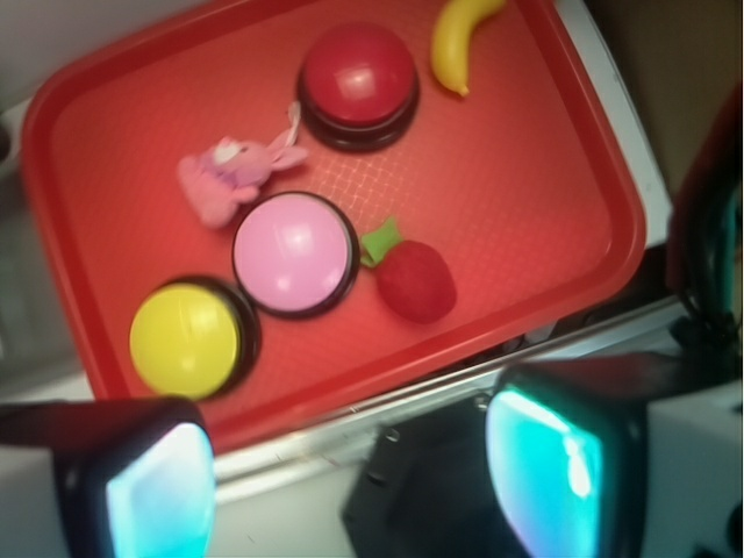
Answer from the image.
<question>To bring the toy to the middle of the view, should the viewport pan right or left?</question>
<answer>Left</answer>
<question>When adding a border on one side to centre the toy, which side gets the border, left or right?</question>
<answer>Left</answer>
